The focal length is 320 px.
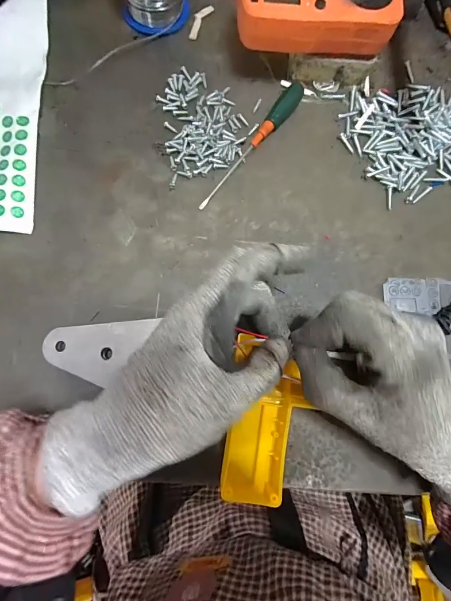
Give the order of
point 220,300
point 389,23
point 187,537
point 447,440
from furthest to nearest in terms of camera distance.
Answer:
point 187,537
point 389,23
point 447,440
point 220,300

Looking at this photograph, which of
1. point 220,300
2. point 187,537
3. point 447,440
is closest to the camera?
point 220,300

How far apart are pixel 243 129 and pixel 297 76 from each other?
74mm

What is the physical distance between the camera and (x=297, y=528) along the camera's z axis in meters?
0.34

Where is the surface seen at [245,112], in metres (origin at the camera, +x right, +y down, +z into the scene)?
(0.018, -0.176, 0.294)

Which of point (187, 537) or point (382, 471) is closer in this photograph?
point (382, 471)

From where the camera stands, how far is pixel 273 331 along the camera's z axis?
0.20 meters

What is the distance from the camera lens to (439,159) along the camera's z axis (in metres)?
0.30

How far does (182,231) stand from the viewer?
0.28 meters

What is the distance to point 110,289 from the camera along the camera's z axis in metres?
0.27

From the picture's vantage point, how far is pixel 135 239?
0.907ft

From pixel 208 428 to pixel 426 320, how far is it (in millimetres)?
135

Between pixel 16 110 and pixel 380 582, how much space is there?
594 millimetres

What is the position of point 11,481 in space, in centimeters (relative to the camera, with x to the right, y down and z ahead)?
(-9.9, 8.3, 15.2)

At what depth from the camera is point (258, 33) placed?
9.75 inches

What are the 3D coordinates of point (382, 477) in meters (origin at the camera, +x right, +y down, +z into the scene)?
(0.127, 0.142, 0.263)

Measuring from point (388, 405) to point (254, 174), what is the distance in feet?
0.71

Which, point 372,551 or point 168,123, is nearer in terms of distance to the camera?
point 168,123

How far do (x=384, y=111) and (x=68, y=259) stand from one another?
0.32m

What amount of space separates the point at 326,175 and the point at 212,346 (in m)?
0.22

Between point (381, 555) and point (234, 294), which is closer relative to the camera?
point (234, 294)

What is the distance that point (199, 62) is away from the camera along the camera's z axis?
0.987 feet

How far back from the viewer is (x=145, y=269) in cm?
27.6
